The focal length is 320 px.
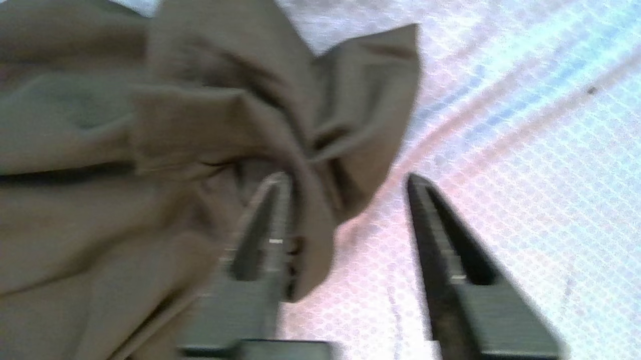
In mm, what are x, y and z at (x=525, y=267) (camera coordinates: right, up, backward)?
(137, -58, -215)

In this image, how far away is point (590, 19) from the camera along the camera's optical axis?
0.575 feet

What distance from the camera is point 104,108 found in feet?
0.47

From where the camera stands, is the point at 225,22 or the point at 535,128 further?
the point at 535,128

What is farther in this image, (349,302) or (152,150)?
(349,302)

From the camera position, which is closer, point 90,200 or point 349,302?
point 90,200

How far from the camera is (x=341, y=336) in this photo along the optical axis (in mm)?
238

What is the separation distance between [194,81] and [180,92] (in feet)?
0.04

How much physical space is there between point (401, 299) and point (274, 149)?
157 millimetres

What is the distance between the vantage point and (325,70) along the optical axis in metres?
0.15

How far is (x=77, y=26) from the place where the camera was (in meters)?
0.13

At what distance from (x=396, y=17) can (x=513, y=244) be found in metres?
0.16

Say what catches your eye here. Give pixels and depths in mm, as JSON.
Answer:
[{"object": "shirt", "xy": [150, 150], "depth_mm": 136}]

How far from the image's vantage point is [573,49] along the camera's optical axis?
178mm

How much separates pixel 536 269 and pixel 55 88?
0.956 feet

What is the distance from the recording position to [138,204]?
0.512 ft

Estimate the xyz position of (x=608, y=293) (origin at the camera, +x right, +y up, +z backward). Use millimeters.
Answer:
(202, -78, -224)

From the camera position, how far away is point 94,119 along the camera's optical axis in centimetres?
14.2
